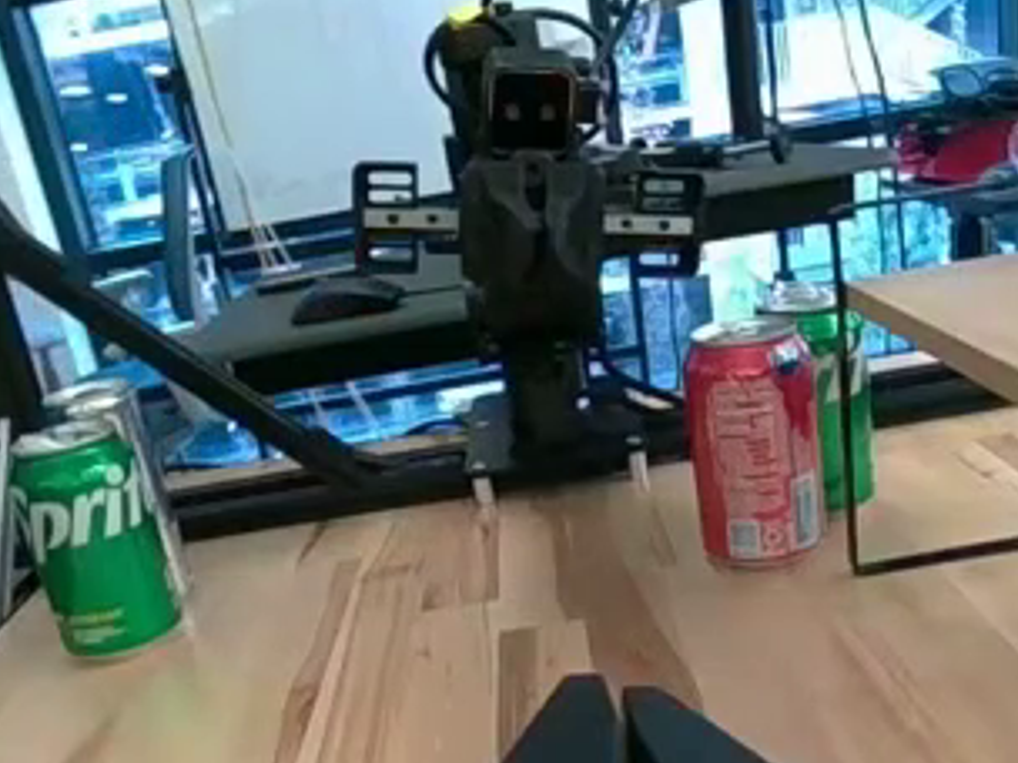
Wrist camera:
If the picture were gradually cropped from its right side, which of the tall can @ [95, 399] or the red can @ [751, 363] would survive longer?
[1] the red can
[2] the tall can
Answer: [2]
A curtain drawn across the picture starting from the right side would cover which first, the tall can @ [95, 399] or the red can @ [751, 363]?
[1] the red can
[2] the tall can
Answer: [1]
